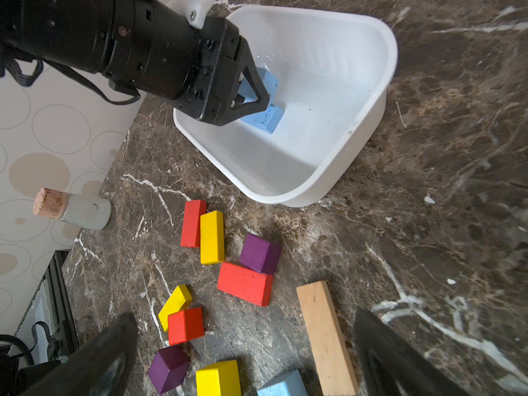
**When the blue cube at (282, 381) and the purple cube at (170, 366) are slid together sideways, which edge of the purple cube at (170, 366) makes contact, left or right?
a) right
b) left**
a

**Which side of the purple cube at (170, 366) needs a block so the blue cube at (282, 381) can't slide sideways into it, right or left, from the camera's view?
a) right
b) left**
a

